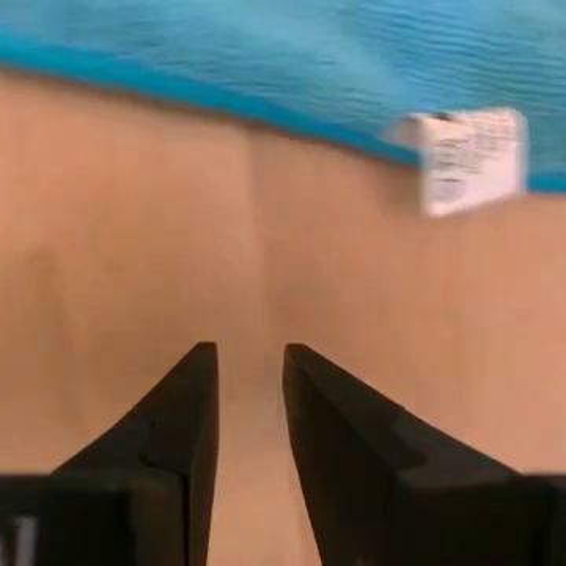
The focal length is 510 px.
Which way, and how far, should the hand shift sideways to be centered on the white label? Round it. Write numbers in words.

four centimetres right

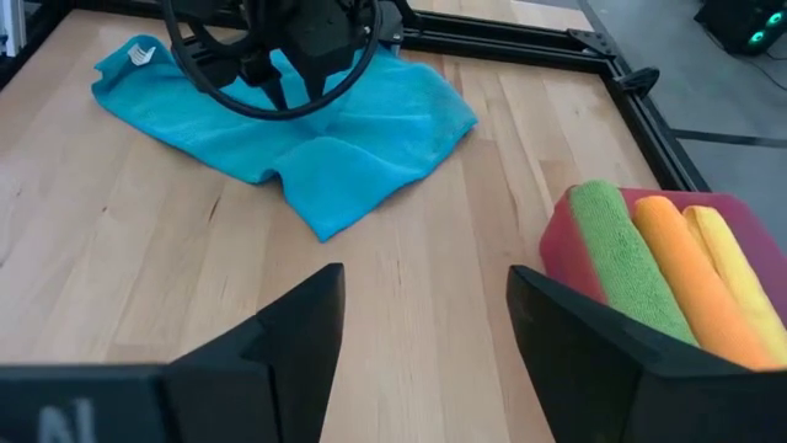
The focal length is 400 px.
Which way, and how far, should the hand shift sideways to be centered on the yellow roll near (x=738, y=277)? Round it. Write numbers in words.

twenty-eight centimetres right

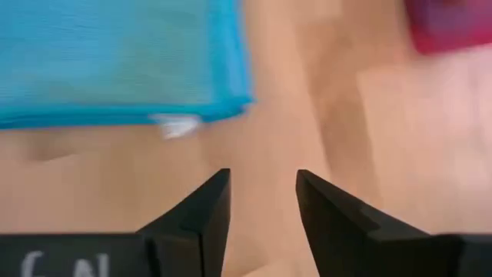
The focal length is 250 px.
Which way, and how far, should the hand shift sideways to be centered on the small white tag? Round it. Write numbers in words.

six centimetres left

